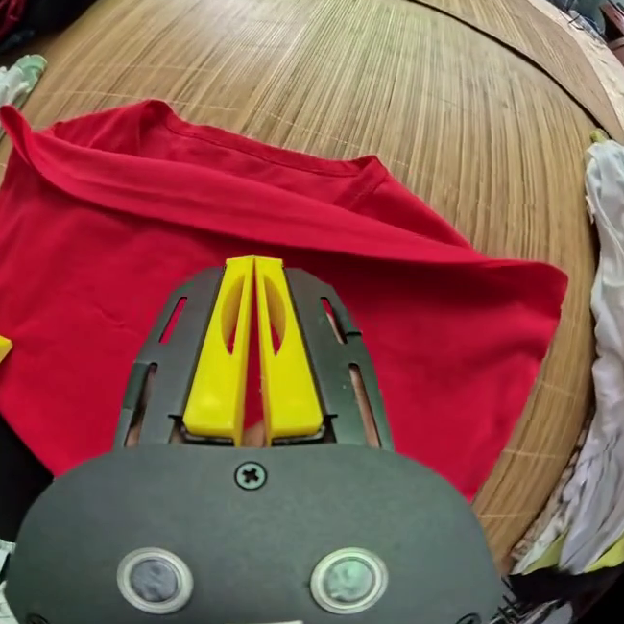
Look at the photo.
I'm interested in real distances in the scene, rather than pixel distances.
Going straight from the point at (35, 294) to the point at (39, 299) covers 0.009 m.
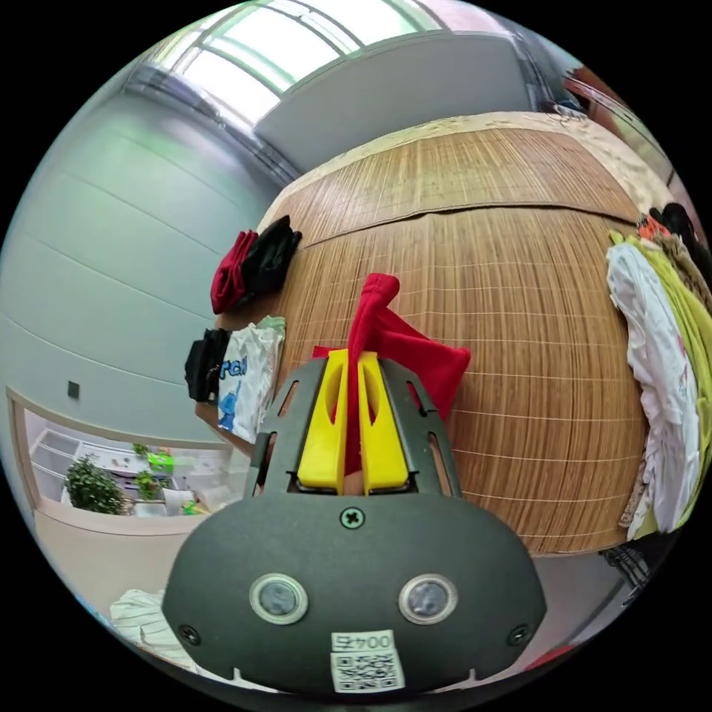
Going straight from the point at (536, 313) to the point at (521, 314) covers 0.032 m.
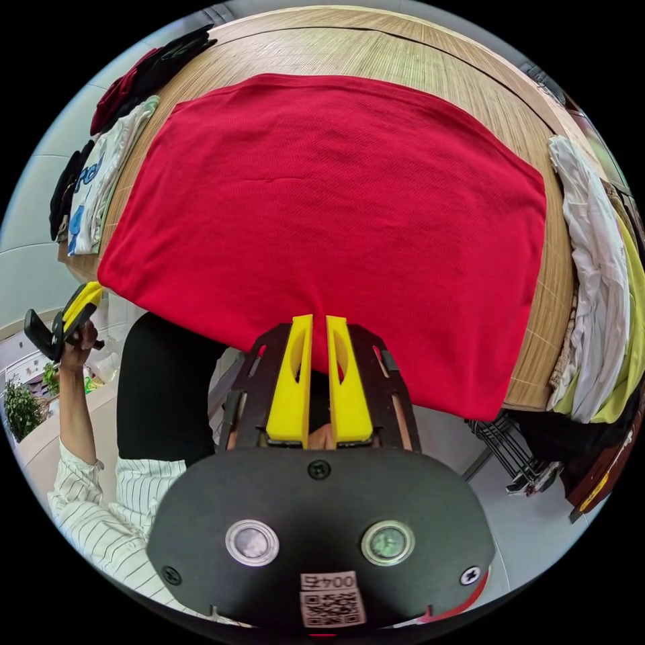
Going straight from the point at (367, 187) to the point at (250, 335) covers 0.180 m.
